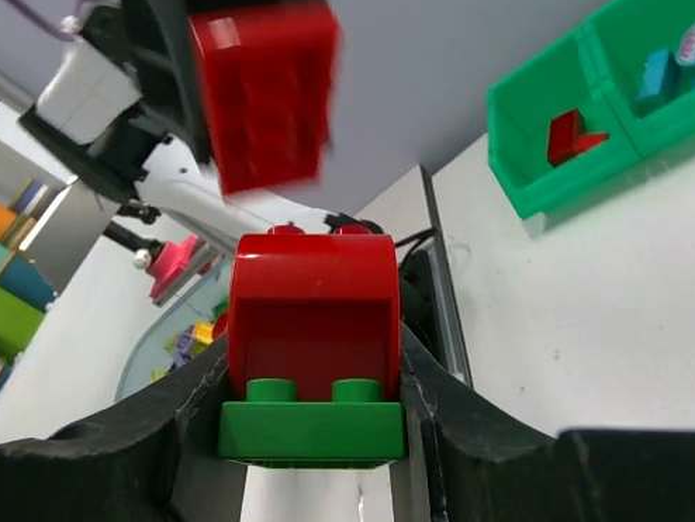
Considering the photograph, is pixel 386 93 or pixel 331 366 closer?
pixel 331 366

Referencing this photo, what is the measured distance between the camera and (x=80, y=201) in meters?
0.980

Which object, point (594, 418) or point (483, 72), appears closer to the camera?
point (594, 418)

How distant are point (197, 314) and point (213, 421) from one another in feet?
3.320

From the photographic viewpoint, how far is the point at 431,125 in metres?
0.803

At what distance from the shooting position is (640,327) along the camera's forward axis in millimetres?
416

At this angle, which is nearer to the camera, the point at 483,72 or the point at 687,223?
the point at 687,223

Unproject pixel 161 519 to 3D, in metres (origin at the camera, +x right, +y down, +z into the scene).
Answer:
(-0.023, 0.032, 0.069)

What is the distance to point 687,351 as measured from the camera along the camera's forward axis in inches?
14.93

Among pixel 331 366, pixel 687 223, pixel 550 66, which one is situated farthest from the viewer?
pixel 550 66

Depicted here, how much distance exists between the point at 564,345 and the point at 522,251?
0.133 metres

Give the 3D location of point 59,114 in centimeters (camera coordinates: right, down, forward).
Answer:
(-24.0, -12.2, 45.4)

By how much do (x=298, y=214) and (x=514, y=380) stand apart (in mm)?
253

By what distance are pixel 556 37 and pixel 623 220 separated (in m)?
0.348

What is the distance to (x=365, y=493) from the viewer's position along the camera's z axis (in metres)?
0.540

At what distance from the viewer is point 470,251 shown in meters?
0.631

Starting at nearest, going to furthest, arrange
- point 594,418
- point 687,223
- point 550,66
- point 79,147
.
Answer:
point 594,418
point 687,223
point 79,147
point 550,66

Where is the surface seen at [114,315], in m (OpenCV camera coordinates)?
(-0.749, 0.176, 1.761)

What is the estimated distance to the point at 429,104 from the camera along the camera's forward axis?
78.3 centimetres

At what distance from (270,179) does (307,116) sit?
0.075 ft

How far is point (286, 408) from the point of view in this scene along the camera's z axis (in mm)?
97

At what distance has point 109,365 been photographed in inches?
58.61

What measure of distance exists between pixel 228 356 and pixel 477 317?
477mm
